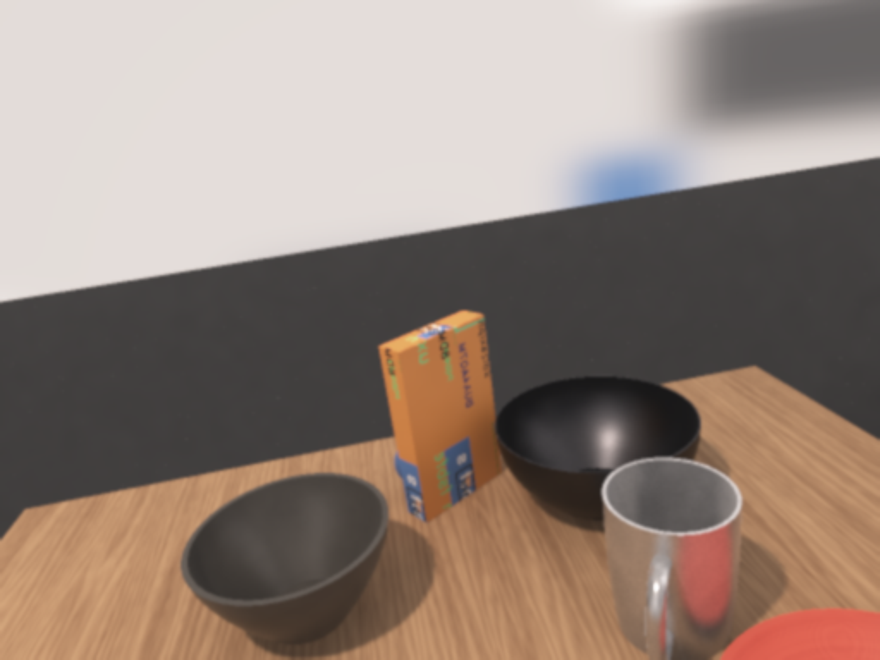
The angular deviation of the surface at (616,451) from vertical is 47°.
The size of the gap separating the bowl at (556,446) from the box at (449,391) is 11 mm.
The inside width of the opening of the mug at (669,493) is 71 mm.
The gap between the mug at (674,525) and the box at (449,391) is 159 mm.
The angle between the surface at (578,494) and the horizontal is 74°.
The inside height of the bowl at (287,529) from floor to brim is 65 mm.
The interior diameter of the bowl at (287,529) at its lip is 128 mm.
